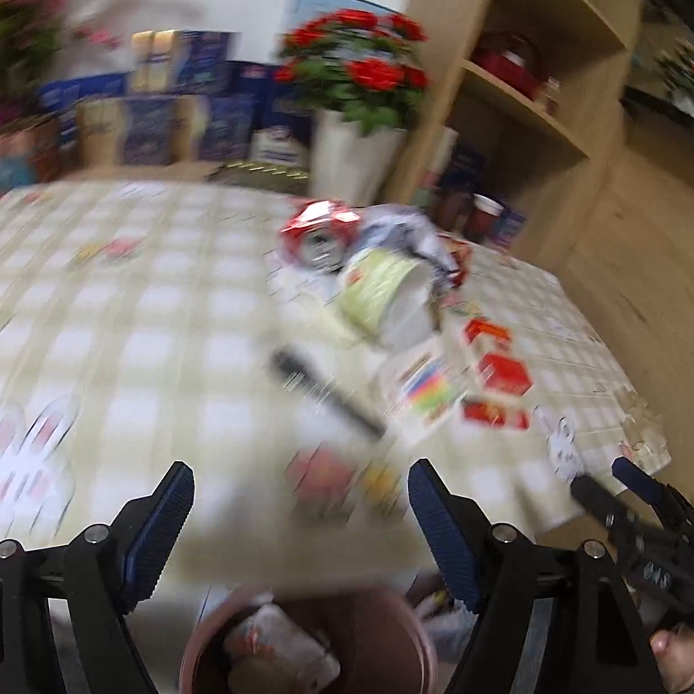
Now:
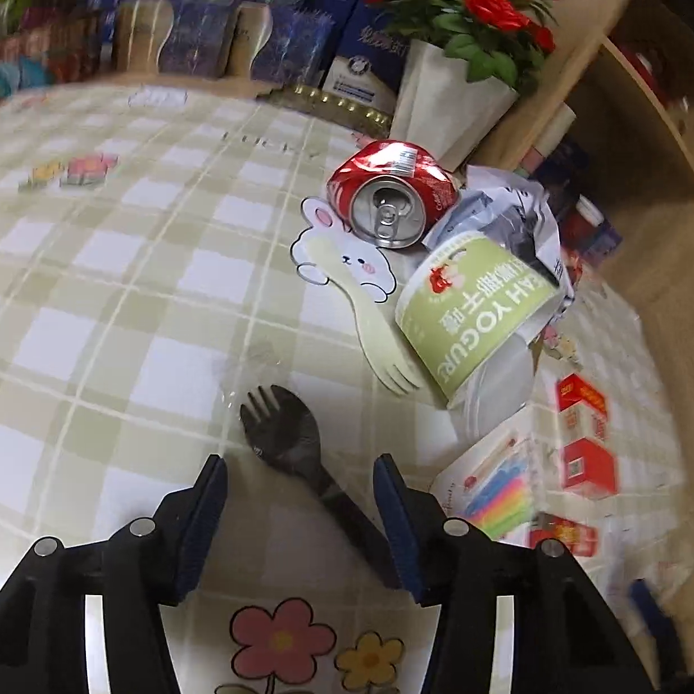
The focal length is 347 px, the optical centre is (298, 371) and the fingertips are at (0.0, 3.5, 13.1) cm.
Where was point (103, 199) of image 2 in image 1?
[141, 267]
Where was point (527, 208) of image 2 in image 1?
[409, 223]
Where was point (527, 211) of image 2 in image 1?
[409, 225]
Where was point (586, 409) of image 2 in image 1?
[486, 337]
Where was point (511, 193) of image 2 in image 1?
[395, 217]
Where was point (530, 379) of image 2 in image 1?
[429, 322]
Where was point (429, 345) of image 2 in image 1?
[357, 313]
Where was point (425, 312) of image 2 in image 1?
[350, 296]
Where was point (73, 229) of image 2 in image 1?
[131, 287]
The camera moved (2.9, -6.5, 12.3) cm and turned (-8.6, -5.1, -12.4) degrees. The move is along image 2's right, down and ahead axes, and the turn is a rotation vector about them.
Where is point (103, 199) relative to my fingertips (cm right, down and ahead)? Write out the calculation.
In image 1: (141, 267)
Lens distortion: too large to triangulate
Depth ~ 18.3 cm
Right of the camera ~ -13.0 cm
Down from the camera ~ -11.5 cm
Offset = (right, down, depth) - fingertips = (-13.0, -11.5, 18.3) - (0.0, 3.5, 13.1) = (-13.0, -15.0, 5.2) cm
Would closing now pinch that exact spot? no
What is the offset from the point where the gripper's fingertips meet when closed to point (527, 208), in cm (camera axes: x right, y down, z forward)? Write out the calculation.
In image 1: (409, 223)
Lens distortion: too large to triangulate
Depth ~ 17.2 cm
Right of the camera ~ 15.1 cm
Down from the camera ~ -10.8 cm
Offset = (right, down, depth) - fingertips = (15.1, -10.8, 17.2) - (0.0, 3.5, 13.1) = (15.1, -14.3, 4.1) cm
Would closing now pinch that exact spot? no
